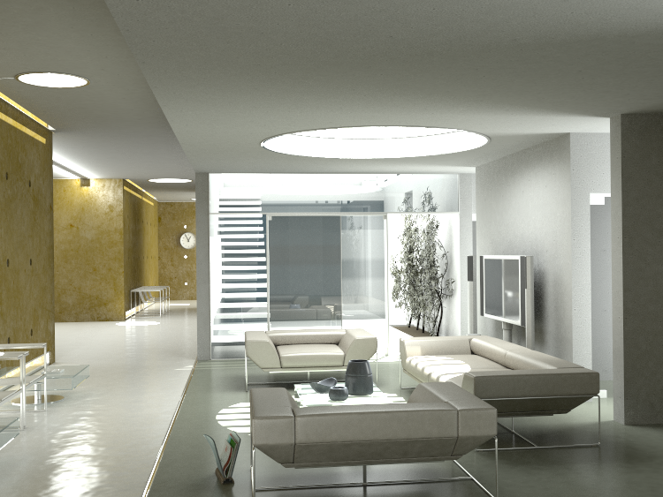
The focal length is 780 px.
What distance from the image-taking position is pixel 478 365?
7532 mm

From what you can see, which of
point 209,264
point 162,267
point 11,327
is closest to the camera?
point 11,327

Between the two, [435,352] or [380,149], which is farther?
[380,149]

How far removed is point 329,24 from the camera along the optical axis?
4033 mm

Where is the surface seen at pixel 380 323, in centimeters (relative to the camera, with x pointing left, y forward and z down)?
(-72, 1157, 111)

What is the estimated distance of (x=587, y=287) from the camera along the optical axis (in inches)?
308

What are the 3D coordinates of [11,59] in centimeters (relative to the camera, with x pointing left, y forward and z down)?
(288, 710, -170)

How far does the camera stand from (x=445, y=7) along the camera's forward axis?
3773 millimetres

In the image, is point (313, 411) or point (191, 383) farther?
point (191, 383)

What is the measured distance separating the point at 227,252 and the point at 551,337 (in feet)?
16.3

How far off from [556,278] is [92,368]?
621cm

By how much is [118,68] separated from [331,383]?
3.63 m

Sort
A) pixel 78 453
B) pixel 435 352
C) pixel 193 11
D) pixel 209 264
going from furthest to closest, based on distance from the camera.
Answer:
pixel 209 264, pixel 435 352, pixel 78 453, pixel 193 11

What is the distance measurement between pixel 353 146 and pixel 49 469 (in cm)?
547

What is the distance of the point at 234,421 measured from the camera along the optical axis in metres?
7.12

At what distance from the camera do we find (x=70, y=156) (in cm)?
1408

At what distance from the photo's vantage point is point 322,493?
195 inches

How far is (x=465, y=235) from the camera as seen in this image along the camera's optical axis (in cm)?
1177

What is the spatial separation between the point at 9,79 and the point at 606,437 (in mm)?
6521

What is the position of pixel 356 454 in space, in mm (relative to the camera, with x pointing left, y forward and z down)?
(-152, 4724, 1243)

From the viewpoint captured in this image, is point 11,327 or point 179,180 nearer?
point 11,327

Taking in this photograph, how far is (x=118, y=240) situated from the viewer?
59.5ft

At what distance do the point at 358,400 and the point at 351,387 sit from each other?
23 cm
